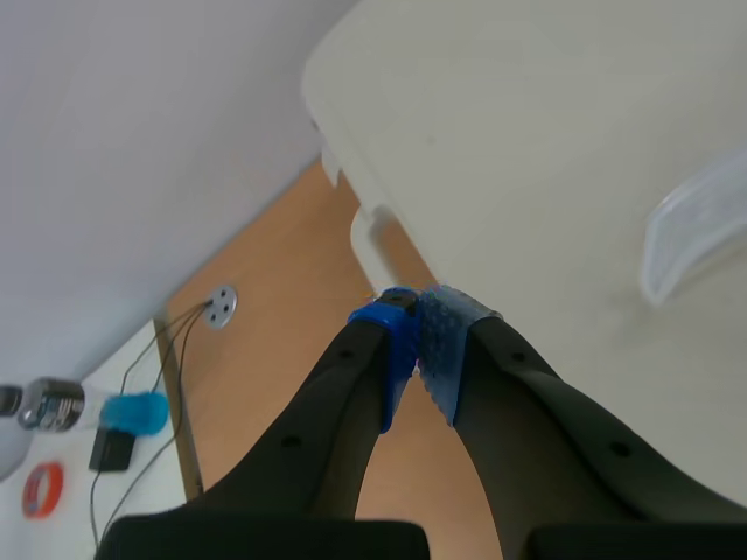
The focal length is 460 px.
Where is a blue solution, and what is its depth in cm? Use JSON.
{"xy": [141, 413], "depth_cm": 70.3}
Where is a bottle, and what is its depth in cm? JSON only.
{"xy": [53, 405], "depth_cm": 58.5}
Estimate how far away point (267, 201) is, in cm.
75.7
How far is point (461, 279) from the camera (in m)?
0.29
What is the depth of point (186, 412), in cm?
71.6
